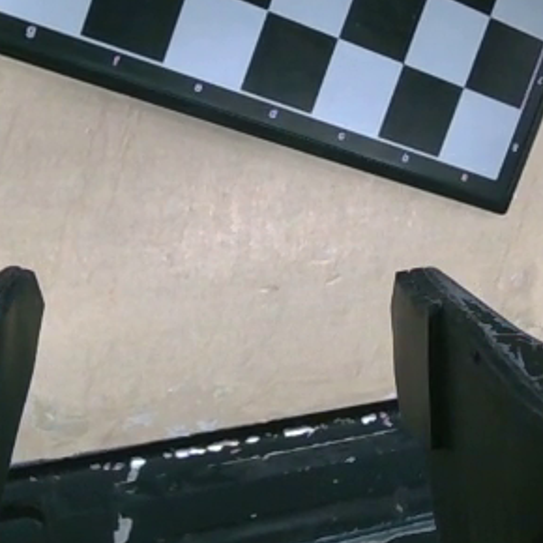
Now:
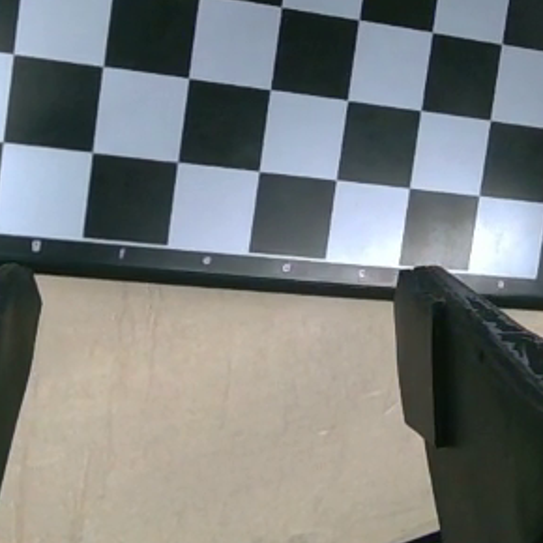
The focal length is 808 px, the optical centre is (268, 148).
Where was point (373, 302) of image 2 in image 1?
[343, 168]
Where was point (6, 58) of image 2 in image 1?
out of view
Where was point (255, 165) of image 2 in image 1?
[265, 3]
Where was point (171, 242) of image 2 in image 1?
[167, 61]
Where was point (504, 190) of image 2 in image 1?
[487, 87]
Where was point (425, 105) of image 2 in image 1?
out of view
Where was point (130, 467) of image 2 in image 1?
[72, 286]
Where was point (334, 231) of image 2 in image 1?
[324, 88]
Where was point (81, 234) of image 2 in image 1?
[79, 31]
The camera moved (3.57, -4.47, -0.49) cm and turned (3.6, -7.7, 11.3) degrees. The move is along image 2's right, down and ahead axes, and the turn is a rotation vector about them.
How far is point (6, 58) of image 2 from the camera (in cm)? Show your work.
Same point in image 1: out of view, so can't triangulate
Depth ≈ 28.4 cm
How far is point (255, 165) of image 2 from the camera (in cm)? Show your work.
Same point in image 1: (265, 3)
Lens distortion: small
Corrected for the turn = (265, 3) rotated by (-3.6, 7.7, -11.3) degrees = (350, 47)
Parallax in y = 47 - 165 = -118 px
Pixels from centre = 47 - 148 = -101 px
Depth = (focal length × move down - pixels from centre × move ahead) / parallax = (808 × (-4.47) - (-101) × (-0.49)) / (-118) = (-3611.76 - 49.49) / (-118) = -3661.25 / (-118) = 31.0 cm
